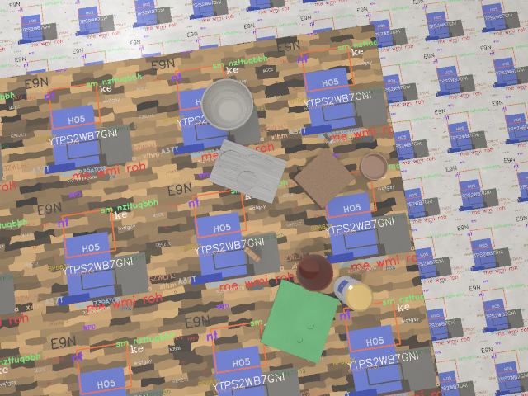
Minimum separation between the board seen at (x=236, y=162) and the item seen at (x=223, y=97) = 2.2 cm
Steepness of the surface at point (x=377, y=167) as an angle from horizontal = 0°
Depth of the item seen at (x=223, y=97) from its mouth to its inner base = 4.7 cm
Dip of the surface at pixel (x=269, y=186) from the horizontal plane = 0°
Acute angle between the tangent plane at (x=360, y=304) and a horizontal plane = 0°
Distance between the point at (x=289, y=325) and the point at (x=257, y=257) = 16.9 cm
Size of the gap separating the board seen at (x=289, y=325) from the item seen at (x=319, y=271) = 1.4 cm
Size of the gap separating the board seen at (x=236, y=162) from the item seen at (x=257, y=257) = 10.5 cm
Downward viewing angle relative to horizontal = 85°
